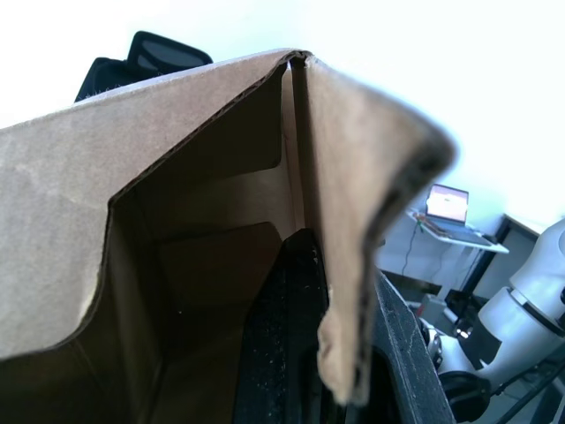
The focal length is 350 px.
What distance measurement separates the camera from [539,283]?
1.094 ft

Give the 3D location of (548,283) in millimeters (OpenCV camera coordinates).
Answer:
(258, 71, 329)

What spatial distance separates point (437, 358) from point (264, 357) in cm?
32.0

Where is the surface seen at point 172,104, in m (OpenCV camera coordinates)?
(-0.018, -0.018, 0.058)

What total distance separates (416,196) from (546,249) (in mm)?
373

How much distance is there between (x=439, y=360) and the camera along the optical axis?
1.067 ft

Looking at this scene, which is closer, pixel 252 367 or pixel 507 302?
pixel 252 367

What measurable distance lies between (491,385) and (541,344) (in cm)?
6.3

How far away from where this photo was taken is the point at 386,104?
0.219 ft

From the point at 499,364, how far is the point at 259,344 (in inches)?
14.74

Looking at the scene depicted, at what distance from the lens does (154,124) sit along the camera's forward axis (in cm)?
5.8

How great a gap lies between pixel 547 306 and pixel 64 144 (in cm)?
40.8

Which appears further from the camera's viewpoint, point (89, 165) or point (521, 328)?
point (521, 328)

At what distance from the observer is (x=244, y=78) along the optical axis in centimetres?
6.0

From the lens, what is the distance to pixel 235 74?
6.0cm

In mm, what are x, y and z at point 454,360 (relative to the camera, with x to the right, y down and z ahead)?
(168, 147, 334)

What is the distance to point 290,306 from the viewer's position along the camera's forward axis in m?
0.068

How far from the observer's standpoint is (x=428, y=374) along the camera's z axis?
2.57 inches

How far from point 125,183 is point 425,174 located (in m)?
0.051

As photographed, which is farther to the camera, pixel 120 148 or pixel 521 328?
pixel 521 328

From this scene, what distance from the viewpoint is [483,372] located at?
1.115ft
